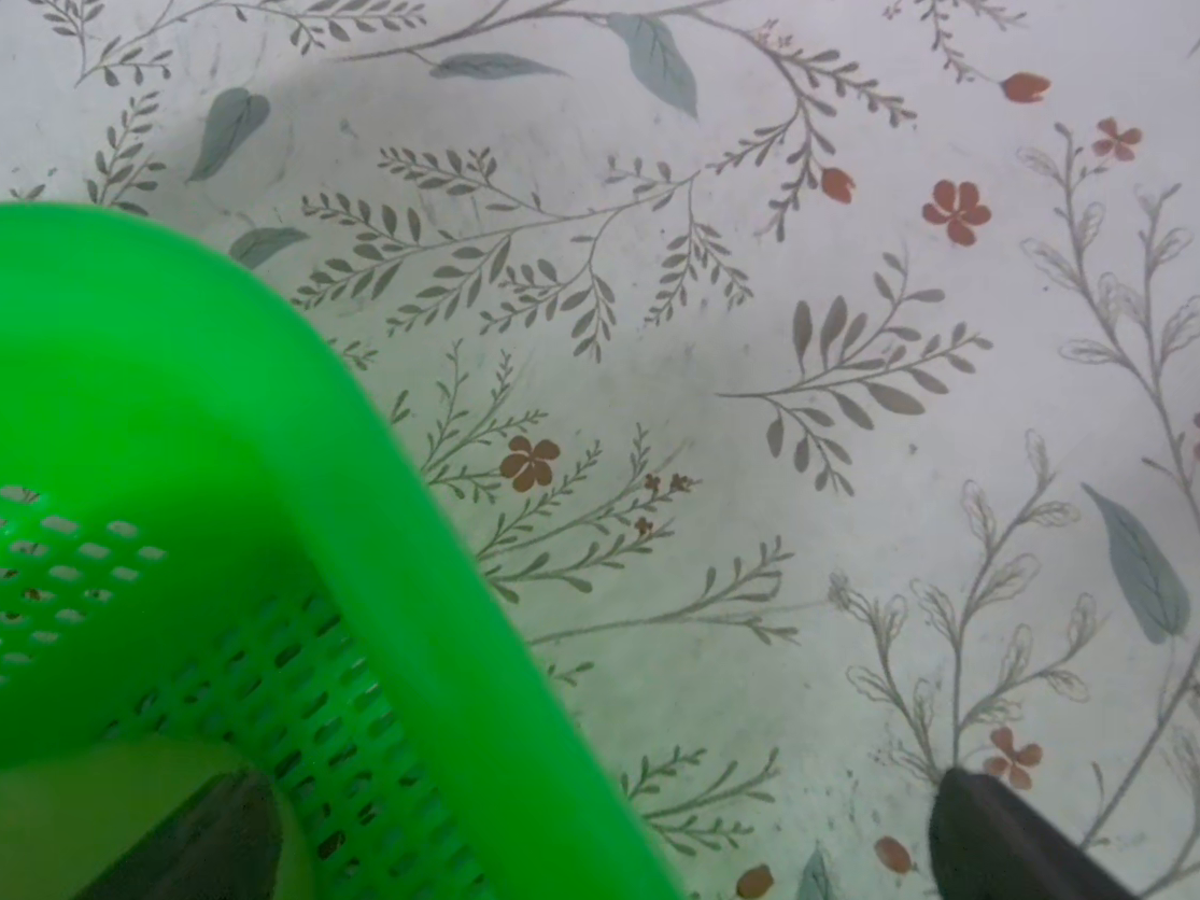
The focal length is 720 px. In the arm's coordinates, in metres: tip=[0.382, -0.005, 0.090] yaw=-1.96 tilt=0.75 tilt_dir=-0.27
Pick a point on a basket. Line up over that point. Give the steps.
Basket: at (3, 500)
Where the gripper would land: (606, 820)
Error right in the picture: about -0.108 m
Error up in the picture: about 0.042 m
Picture right, in the arm's axes = (cos(yaw), sin(yaw)) = (cos(-1.96), sin(-1.96)) = (-0.379, -0.925)
Picture up, in the arm's axes = (-sin(yaw), cos(yaw)) = (0.925, -0.379)
Move = error right * picture right + error up * picture up = -0.108 * (-0.379, -0.925) + 0.042 * (0.925, -0.379) = (0.080, 0.084) m
Goal = tip + move = (0.382, -0.005) + (0.080, 0.084) = (0.462, 0.079) m
Length of the move = sqrt(0.080^2 + 0.084^2) = 0.116 m
Lined up already (within 0.02 m)? 0.116 >= 0.02, so no
